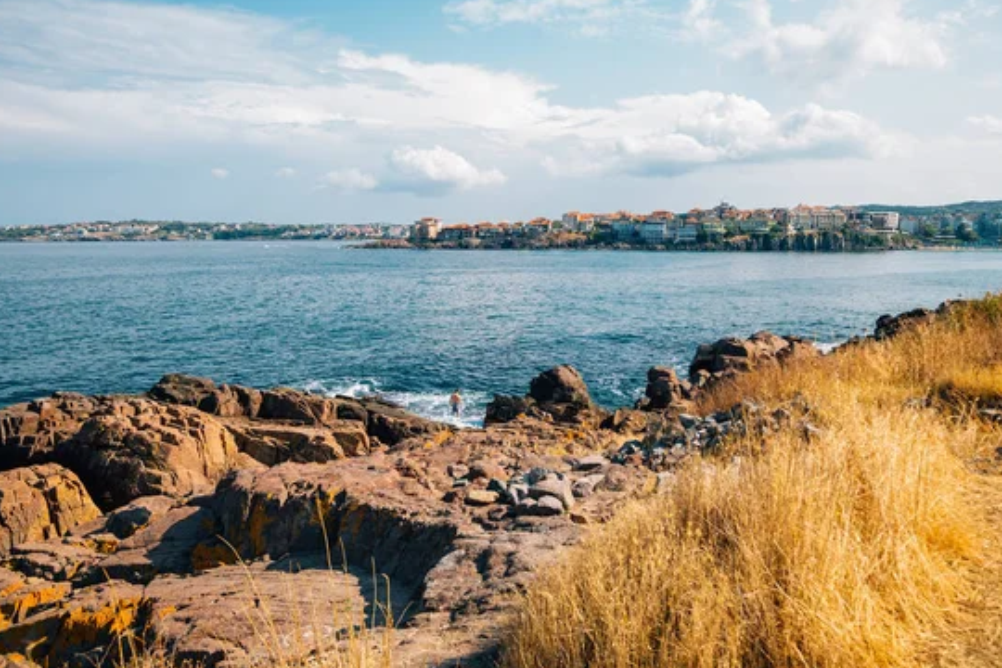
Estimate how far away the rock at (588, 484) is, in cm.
725.4
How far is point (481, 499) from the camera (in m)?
6.793
